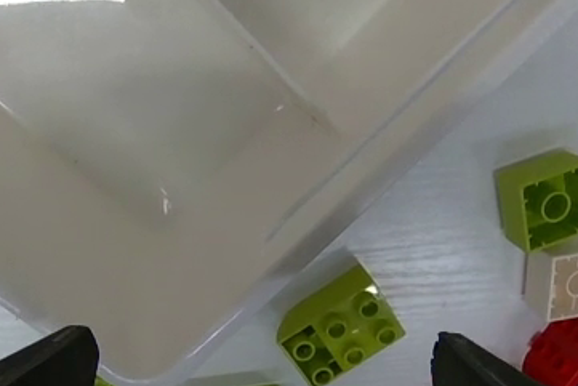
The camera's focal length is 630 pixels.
Copying the photo's arrangement of the wider green lego @ (x=343, y=324) and the small green lego @ (x=546, y=197) onto a shelf, which side would the wider green lego @ (x=343, y=324) occupy, right or left?
left
One person says the small green lego @ (x=546, y=197) is left of the wider green lego @ (x=343, y=324) in the camera view; another says right. Which word did the mistaken person use: right or left?
left
